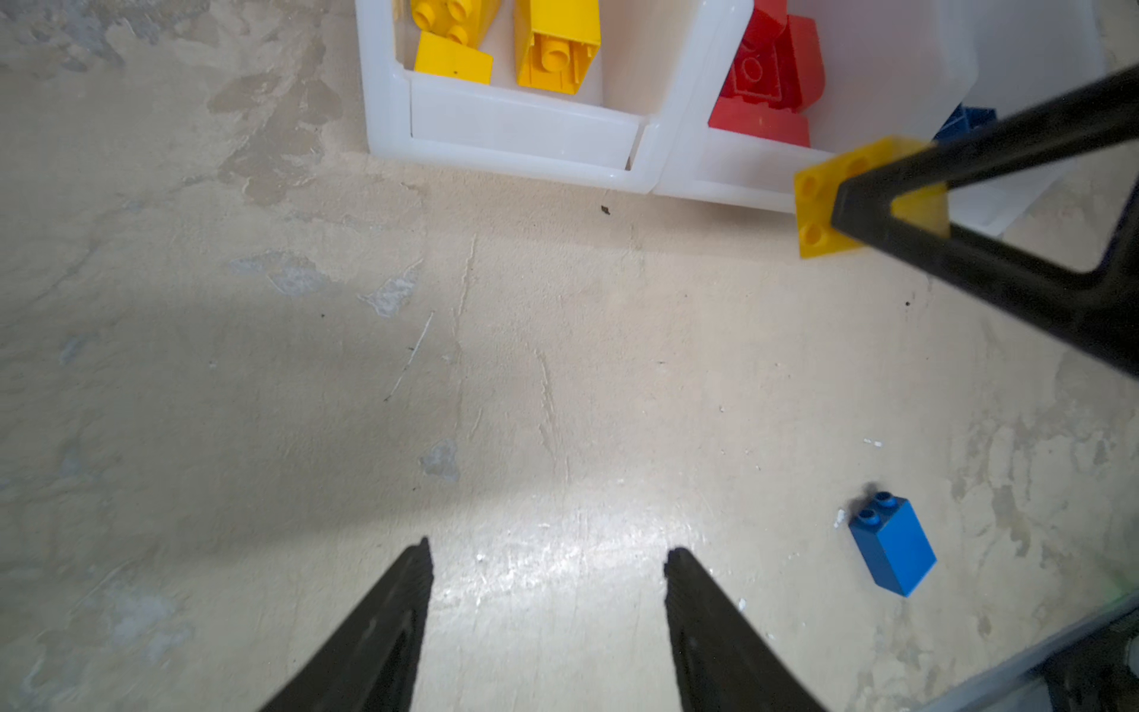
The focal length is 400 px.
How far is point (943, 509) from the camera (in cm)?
24.7
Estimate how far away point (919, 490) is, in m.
0.243
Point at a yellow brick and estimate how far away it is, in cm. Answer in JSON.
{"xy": [923, 206], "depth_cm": 13.0}
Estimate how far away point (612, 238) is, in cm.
20.2
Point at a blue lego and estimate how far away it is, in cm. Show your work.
Pixel: (887, 532)
Endpoints: (863, 558), (922, 530)
Size in the image = sqrt((922 - 863)^2 + (558 - 530)^2) = 65 px
Physical size: about 3.6 cm
Distance = focal length * physical size / size in the image = 400 * 3.6 / 65 = 22.2 cm
